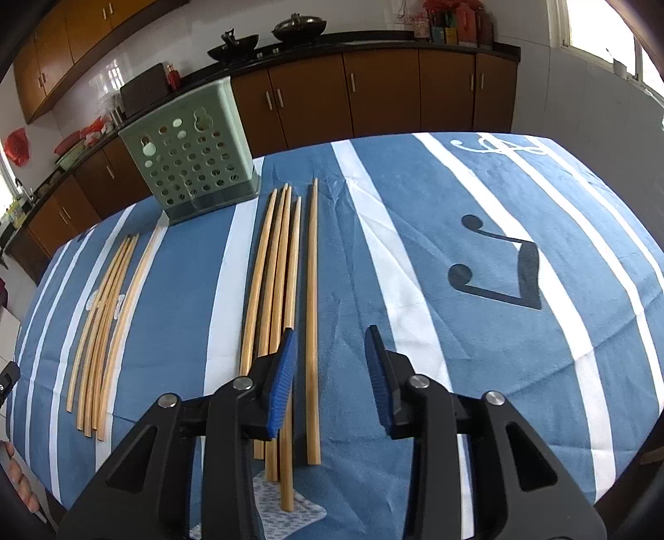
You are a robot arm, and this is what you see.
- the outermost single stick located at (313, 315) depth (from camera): 17.1 cm
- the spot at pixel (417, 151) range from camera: 31.6 cm
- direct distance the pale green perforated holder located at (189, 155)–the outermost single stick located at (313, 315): 21.8 cm
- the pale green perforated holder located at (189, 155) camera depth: 22.8 cm
